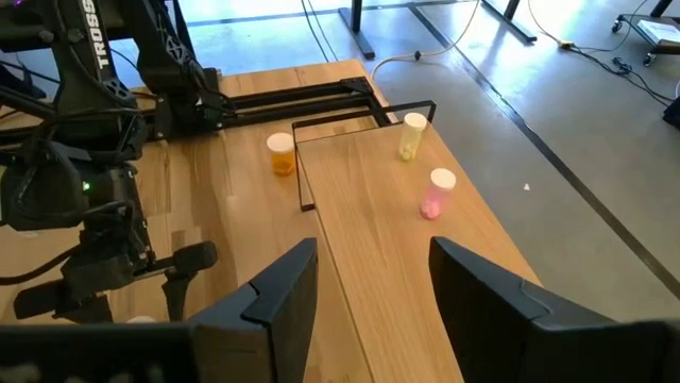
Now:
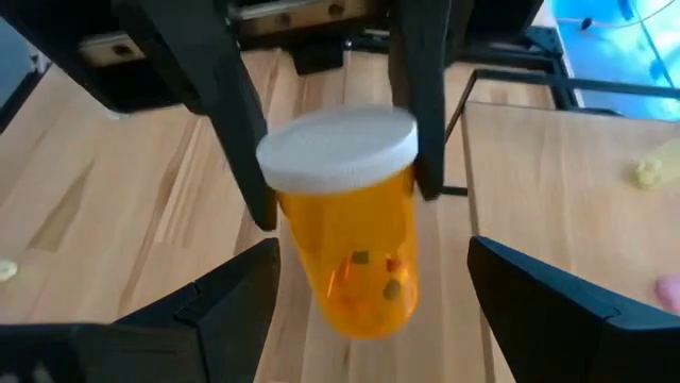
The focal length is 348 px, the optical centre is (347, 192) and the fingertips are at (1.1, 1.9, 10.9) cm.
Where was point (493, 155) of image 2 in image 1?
[319, 171]
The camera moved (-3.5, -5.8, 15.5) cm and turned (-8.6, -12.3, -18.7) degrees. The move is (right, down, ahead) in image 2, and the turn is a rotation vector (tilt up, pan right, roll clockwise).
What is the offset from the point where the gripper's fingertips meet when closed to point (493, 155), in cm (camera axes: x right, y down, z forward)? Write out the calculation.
Same point in image 1: (319, 171)
Lens distortion: small
Corrected for the turn = (319, 171) rotated by (8.6, 12.3, 18.7) degrees = (410, 122)
Parallax in x = 410 - 493 = -83 px
Pixels from centre = 410 - 347 = 63 px
Depth = (focal length * move right - pixels from centre * move ahead) / parallax = (348 * (-3.5) - 63 * 15.5) / (-83) = (-1218 - 976.5) / (-83) = -2194.5 / (-83) = 26.4 cm
Right of the camera = (x - centre x) * depth / focal length = (493 - 347) * 26.4 / 348 = 11.1 cm
Down from the camera = (y - centre y) * depth / focal length = (155 - 192) * 26.4 / 348 = -2.8 cm
Offset = (right, down, depth) - fingertips = (11.1, -2.8, 26.4) - (1.1, 1.9, 10.9) = (10.0, -4.7, 15.5) cm
Would closing now pinch that exact spot? no
